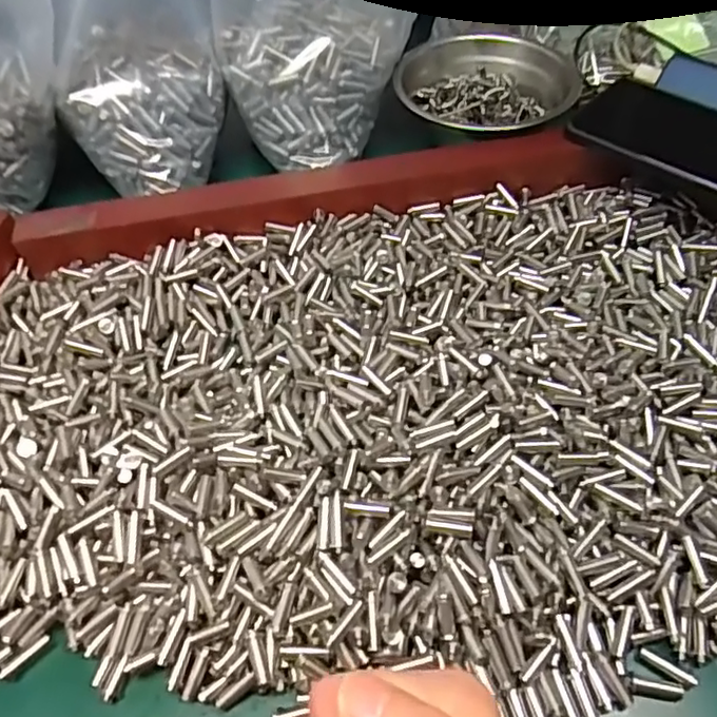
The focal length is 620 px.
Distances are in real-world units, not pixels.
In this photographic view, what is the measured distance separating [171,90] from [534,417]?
0.987 feet

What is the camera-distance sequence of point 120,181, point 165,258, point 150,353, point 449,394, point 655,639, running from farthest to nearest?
1. point 120,181
2. point 165,258
3. point 150,353
4. point 449,394
5. point 655,639

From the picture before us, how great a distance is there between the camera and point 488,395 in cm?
28.8

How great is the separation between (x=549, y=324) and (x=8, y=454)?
28.1 centimetres

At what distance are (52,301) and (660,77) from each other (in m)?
0.436

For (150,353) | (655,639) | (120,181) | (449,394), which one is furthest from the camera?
(120,181)

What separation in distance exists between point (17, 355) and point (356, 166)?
23.7cm

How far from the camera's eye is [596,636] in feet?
0.815

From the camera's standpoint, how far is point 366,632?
0.237 meters

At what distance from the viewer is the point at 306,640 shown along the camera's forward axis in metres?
0.248

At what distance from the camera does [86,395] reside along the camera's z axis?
12.49 inches

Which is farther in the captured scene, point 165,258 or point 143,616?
point 165,258

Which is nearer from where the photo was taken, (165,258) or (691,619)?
(691,619)

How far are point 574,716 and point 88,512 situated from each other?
0.211 meters

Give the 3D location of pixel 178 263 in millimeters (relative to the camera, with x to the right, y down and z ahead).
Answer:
(-108, -57, 375)

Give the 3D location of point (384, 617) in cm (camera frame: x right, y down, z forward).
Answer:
(1.0, 9.8, 23.7)

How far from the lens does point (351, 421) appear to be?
0.953 feet

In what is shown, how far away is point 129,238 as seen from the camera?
385 mm

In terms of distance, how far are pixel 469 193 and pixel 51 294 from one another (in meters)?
0.267

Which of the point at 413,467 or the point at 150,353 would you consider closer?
the point at 413,467

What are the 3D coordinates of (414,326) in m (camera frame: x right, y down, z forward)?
(0.030, -0.017, 0.336)

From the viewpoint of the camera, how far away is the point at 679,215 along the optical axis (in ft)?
1.317

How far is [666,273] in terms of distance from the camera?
36.3 centimetres
